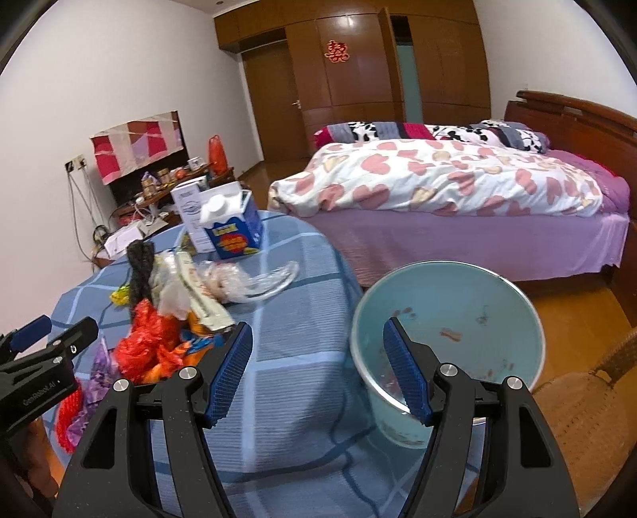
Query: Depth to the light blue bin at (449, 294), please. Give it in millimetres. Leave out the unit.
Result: 313
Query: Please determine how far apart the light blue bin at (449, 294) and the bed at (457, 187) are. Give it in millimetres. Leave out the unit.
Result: 508
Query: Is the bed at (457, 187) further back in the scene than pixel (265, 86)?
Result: no
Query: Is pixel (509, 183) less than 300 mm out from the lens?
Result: no
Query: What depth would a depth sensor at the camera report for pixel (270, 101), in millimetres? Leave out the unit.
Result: 3268
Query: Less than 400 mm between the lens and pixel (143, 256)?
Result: yes
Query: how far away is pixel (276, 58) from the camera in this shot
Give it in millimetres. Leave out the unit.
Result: 2806
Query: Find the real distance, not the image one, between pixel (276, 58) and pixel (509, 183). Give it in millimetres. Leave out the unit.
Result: 3822
